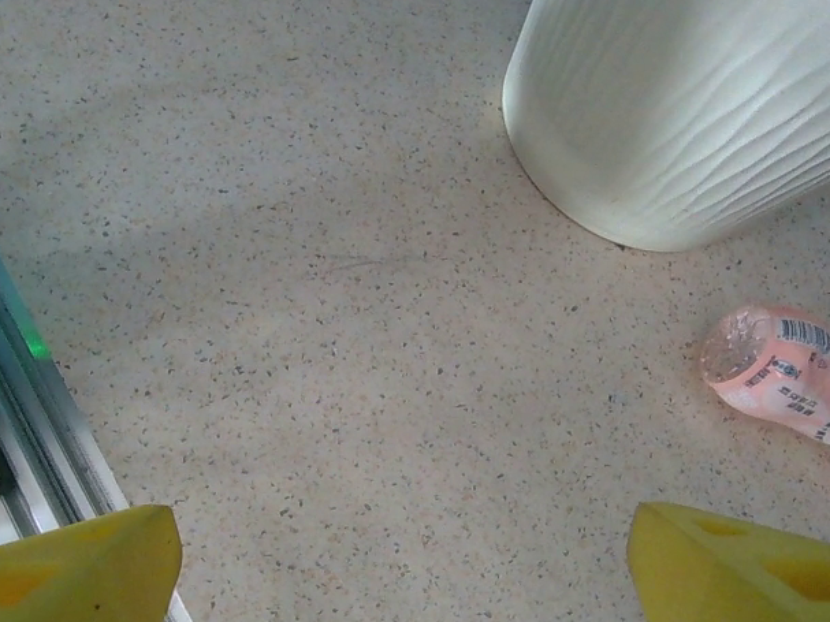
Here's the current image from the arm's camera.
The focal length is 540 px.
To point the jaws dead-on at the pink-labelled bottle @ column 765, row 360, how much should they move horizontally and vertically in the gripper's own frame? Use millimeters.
It's 212mm to the right and 78mm down in the gripper's frame.
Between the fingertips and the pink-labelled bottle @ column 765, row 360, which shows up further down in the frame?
In the frame, the fingertips appear further down.
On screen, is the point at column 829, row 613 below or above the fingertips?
The point at column 829, row 613 appears below the fingertips in the frame.
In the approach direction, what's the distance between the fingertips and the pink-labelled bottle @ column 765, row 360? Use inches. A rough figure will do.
8in along the approach axis.
